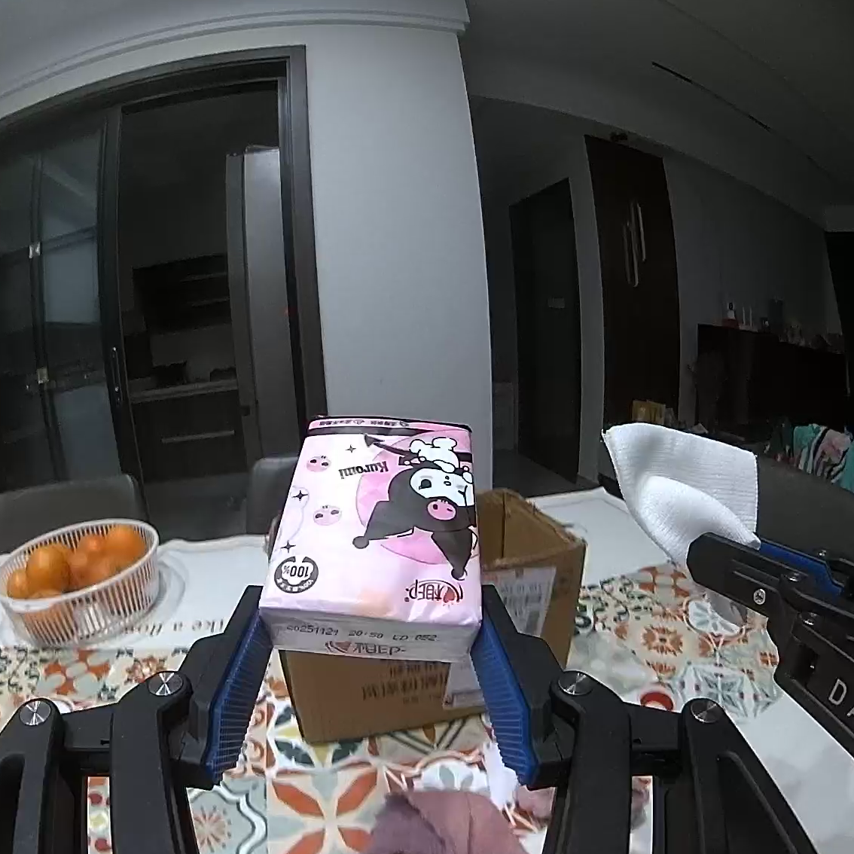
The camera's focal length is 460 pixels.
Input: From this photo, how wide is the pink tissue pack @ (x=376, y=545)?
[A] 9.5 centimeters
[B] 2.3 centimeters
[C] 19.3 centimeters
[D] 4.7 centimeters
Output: [D]
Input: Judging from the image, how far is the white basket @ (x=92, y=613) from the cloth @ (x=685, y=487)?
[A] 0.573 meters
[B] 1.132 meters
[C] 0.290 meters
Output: [A]
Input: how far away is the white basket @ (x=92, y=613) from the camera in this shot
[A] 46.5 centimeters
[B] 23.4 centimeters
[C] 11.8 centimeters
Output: [A]
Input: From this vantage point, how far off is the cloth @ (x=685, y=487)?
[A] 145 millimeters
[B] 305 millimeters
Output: [A]
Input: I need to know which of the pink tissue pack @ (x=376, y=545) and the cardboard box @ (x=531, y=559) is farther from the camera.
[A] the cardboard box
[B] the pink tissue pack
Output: [A]
